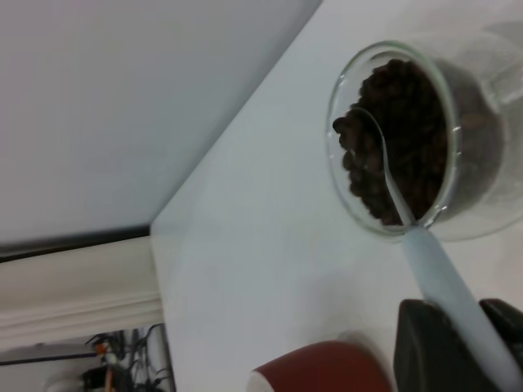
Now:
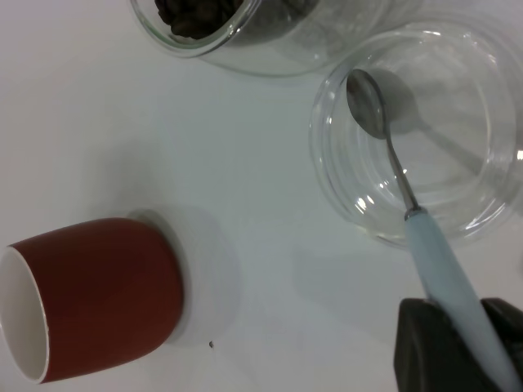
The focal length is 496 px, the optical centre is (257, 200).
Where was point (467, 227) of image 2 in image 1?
out of view
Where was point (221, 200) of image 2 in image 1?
hidden
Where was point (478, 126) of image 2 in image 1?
out of view
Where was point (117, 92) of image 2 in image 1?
[317, 232]
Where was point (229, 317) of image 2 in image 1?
out of view
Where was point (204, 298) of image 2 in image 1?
out of view
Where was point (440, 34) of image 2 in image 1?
out of view
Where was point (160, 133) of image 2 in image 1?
[358, 265]
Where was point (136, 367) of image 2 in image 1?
out of view
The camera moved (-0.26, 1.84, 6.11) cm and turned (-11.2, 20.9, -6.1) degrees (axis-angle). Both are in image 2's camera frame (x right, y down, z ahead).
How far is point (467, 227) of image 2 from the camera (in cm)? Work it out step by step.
Match in image 1: out of view, so can't triangulate
Depth by eye ≈ 19.3 cm
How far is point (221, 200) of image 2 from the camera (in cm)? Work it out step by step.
Match in image 1: hidden, so can't triangulate
Depth by eye ≈ 29.2 cm
